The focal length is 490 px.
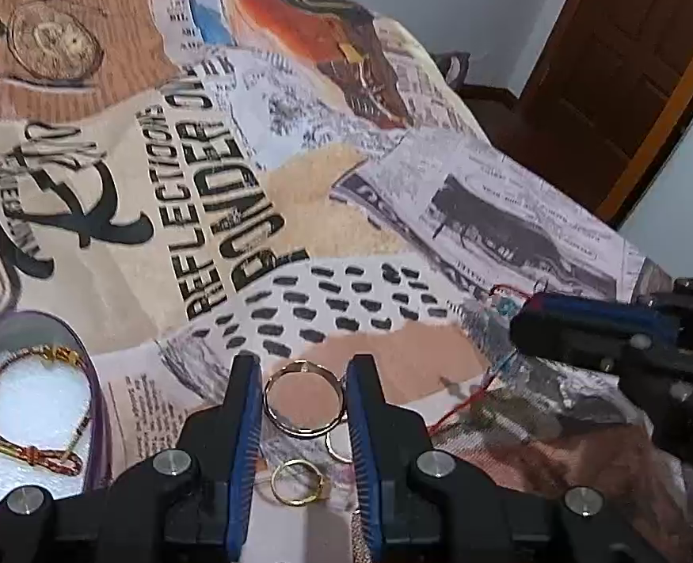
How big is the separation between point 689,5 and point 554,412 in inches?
75.72

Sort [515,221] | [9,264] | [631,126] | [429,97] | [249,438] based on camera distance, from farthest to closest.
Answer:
[631,126], [429,97], [515,221], [9,264], [249,438]

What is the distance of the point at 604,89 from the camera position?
1715mm

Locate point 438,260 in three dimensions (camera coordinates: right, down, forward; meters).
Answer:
(0.057, -0.012, 0.298)

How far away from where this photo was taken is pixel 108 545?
59 millimetres

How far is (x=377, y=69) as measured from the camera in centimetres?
63.4

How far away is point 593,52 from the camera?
1.722 meters

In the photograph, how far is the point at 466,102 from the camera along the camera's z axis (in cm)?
210.5

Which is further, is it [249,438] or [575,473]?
[575,473]

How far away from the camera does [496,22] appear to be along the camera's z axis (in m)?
1.841

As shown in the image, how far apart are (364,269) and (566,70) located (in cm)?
209.9

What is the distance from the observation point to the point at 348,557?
0.497 feet

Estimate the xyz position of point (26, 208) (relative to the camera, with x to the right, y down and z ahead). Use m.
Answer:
(-0.193, -0.042, 0.246)

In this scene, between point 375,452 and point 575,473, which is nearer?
point 375,452

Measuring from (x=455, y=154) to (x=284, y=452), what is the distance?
0.335 meters

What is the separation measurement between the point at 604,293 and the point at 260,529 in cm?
30.5

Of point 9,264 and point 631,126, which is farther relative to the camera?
point 631,126

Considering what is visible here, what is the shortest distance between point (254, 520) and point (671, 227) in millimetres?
1293

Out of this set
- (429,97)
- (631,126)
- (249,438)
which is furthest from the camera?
(631,126)

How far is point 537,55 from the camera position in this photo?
6.563 feet

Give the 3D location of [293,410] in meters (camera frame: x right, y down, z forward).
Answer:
(-0.021, 0.052, 0.191)

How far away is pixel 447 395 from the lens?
216 mm

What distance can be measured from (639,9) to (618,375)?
2.051 metres
